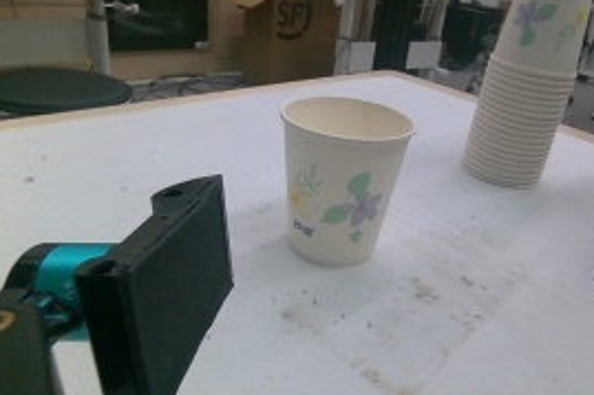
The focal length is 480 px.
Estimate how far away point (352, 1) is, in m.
2.33
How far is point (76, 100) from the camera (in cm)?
100.6
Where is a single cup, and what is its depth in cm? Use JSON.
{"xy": [345, 197], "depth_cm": 24.8}
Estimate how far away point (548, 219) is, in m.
0.37
